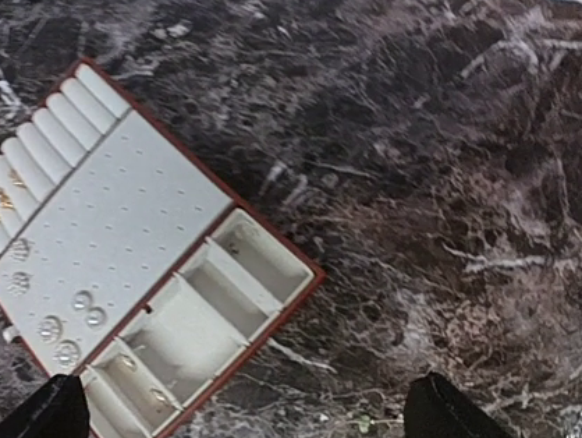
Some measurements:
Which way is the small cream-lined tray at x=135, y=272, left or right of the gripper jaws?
left
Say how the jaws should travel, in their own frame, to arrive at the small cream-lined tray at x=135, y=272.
6.0 cm to the left, then 7.5 cm down, then 13.8 cm forward
